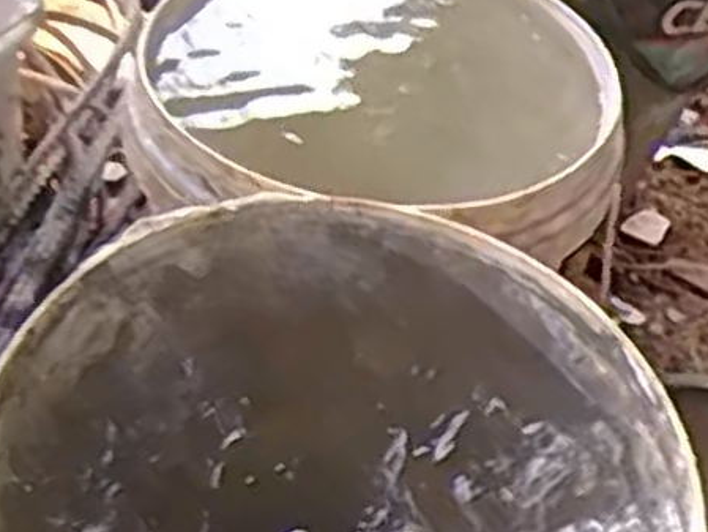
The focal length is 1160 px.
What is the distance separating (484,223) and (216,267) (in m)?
0.152

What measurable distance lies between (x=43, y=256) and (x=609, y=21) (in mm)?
462

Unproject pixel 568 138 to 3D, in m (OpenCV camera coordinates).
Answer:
(0.152, -0.091, 0.842)

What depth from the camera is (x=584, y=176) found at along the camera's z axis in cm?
65.9

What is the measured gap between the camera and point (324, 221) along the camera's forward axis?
0.580 meters

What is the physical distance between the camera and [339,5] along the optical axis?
2.641ft

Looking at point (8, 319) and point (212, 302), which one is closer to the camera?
point (212, 302)

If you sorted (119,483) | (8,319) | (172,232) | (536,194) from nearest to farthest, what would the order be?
(119,483) → (172,232) → (536,194) → (8,319)

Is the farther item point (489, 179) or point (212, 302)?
point (489, 179)

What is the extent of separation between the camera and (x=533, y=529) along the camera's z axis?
50.2cm

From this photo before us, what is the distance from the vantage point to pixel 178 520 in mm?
500

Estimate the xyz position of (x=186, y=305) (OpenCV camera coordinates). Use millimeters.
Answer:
(-84, 20, 580)

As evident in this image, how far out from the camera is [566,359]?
0.572 metres

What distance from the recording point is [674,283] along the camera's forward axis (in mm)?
1078

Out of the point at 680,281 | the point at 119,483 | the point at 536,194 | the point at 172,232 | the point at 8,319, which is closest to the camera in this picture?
the point at 119,483

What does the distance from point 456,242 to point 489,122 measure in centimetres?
28.5

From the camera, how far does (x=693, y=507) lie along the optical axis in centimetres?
48.7

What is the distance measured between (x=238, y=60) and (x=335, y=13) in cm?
7.8

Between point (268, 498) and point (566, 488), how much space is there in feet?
0.438

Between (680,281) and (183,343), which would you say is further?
(680,281)

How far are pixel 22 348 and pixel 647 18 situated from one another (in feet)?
1.888

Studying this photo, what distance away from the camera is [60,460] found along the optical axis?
50.2cm

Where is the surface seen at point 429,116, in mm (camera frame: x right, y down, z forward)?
(54, -107, 841)
